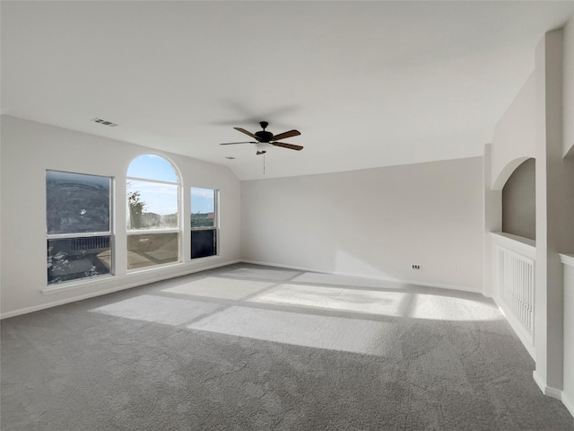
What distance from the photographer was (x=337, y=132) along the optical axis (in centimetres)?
420

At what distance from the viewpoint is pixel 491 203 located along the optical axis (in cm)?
428

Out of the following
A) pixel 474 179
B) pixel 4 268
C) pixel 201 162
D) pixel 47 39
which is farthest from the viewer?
pixel 201 162

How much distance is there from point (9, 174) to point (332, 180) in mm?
5697

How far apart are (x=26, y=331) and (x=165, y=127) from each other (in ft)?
10.6

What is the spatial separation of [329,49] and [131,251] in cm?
510

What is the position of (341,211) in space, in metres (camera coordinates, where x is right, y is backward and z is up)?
(1.31, -6.11, 0.10)

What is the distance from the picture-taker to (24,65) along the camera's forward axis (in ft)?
7.57

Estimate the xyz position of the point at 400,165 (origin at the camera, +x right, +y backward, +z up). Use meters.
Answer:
(2.41, -5.37, 1.06)

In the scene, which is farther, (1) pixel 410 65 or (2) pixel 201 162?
(2) pixel 201 162

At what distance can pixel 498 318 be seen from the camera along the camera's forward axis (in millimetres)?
3455

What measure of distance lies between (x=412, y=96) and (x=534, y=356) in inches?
114

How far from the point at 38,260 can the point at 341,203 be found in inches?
222

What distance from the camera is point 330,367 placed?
237 centimetres

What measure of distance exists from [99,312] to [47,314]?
0.69m

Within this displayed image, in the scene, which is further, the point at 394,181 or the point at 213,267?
the point at 213,267

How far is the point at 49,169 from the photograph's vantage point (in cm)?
396

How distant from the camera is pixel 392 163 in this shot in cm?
540

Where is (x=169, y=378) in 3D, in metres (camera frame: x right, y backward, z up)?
(-1.04, -2.22, -1.43)

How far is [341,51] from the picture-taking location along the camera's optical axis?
212cm

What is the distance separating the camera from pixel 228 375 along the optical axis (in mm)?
2254

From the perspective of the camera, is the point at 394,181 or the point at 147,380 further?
the point at 394,181

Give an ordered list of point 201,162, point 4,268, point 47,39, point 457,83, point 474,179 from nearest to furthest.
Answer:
1. point 47,39
2. point 457,83
3. point 4,268
4. point 474,179
5. point 201,162
